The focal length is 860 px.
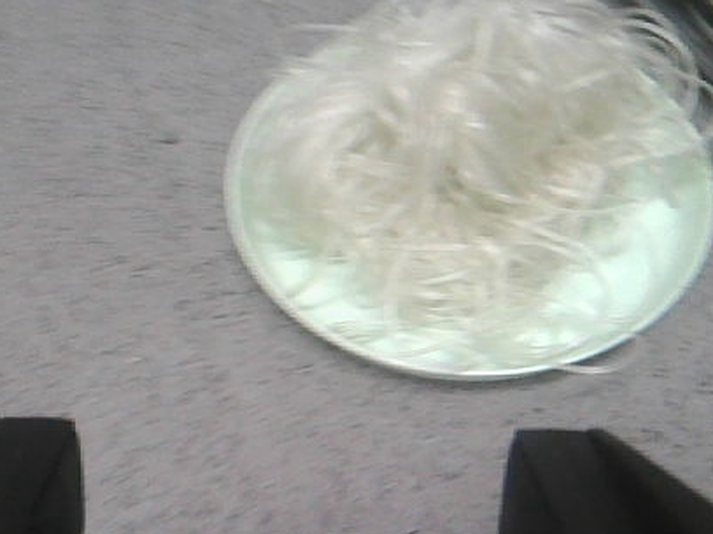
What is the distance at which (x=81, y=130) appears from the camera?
383 mm

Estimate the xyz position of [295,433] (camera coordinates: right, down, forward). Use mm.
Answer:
(-21, 57, 293)

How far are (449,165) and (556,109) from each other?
0.040 meters

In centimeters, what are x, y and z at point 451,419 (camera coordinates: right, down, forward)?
(3.2, 5.2, 29.6)

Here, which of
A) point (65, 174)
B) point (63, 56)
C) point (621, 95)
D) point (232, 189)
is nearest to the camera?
point (621, 95)

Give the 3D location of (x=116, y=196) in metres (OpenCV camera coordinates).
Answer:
(-0.102, -0.030, 0.359)

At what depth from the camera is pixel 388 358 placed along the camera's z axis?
0.943 ft

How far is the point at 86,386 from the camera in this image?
1.000 ft

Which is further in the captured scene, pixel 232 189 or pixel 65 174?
pixel 65 174

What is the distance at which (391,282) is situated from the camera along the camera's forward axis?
284 mm

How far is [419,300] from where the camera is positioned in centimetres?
28.4

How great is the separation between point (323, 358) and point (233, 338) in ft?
0.113

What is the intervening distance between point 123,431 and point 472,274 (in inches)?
5.17

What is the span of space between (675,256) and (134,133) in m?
0.230

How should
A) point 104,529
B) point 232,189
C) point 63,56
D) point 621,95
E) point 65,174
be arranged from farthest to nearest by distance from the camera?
point 63,56 > point 65,174 > point 232,189 > point 621,95 > point 104,529

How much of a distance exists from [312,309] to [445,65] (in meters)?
0.093

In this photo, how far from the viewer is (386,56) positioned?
0.921ft

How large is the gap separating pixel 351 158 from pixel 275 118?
0.240ft

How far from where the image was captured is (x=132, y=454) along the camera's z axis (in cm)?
28.9

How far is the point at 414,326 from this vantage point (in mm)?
286

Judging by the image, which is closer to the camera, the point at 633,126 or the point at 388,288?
the point at 388,288

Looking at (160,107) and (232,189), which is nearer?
(232,189)

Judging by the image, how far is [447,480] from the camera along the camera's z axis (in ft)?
0.926
